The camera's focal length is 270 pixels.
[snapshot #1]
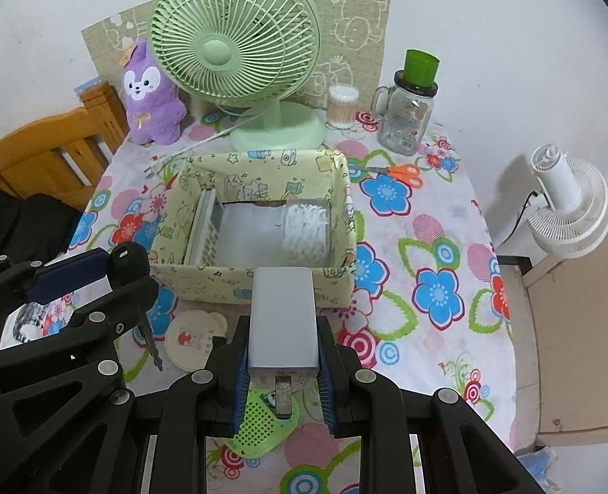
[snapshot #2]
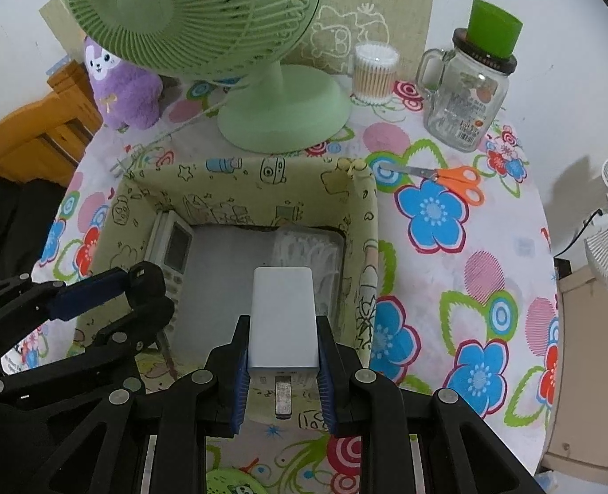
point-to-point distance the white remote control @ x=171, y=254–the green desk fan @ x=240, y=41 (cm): 17.9
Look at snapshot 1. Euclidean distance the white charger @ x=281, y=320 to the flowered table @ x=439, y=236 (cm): 33.8
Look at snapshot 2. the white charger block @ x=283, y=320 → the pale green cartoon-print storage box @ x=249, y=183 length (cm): 11.6
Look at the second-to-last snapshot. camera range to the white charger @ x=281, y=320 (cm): 9.9
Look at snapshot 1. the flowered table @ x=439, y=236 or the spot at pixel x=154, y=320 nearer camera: spot at pixel x=154, y=320
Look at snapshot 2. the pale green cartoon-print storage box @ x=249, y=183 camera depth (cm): 18.4
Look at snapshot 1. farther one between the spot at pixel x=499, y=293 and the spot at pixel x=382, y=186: spot at pixel x=382, y=186
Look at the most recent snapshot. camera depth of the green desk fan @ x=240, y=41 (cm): 13.9
